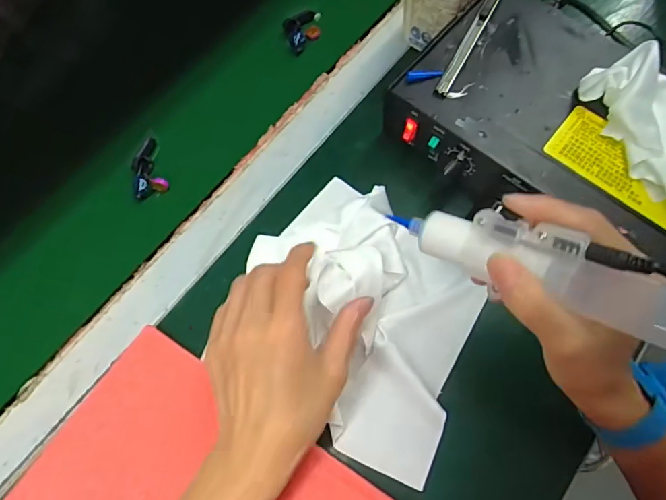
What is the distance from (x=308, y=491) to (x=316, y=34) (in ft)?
1.264

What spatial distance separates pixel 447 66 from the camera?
34.9 cm

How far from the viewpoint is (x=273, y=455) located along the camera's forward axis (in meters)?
0.247

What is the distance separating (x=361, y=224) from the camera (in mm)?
352

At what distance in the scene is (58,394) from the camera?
1.131 feet

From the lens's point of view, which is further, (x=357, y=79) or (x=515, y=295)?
(x=357, y=79)

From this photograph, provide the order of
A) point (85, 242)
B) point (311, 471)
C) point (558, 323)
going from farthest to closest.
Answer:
point (85, 242)
point (311, 471)
point (558, 323)

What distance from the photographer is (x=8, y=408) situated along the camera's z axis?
1.131 feet

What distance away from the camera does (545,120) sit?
0.331 meters

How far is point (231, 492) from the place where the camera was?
24.3 cm

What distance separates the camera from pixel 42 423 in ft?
1.111

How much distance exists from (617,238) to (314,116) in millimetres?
281

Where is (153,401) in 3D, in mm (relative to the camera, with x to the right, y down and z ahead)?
(-124, 105, 339)

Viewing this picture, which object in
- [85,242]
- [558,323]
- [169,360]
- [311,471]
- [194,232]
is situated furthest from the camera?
[85,242]

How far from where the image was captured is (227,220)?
383mm

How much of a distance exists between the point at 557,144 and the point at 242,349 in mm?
253

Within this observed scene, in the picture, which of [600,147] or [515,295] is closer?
[515,295]

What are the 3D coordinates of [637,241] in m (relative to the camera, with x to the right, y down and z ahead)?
(0.199, -0.006, 0.294)

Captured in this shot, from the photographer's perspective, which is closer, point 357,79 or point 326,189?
point 326,189

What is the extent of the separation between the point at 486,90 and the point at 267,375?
0.253 metres

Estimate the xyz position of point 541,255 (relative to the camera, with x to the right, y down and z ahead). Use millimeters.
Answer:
(96, 3, 210)

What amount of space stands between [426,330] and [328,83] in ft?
0.785

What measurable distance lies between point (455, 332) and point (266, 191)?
18.7 centimetres
